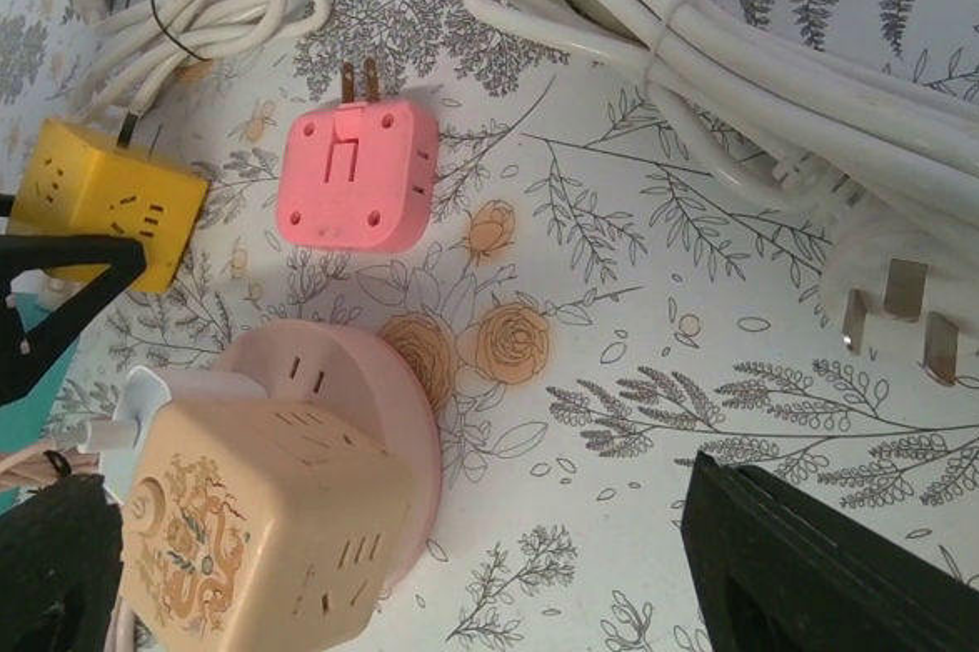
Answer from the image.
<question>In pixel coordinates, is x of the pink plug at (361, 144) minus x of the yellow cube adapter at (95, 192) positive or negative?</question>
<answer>positive</answer>
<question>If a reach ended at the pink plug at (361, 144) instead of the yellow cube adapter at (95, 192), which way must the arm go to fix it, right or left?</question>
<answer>left</answer>
